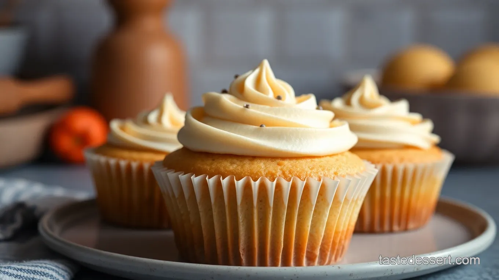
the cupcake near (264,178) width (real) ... 6.7 centimeters.
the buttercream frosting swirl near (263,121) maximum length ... 5.4 centimeters.
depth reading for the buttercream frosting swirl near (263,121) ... 30.3 centimeters.
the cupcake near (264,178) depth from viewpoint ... 29.1 centimeters.
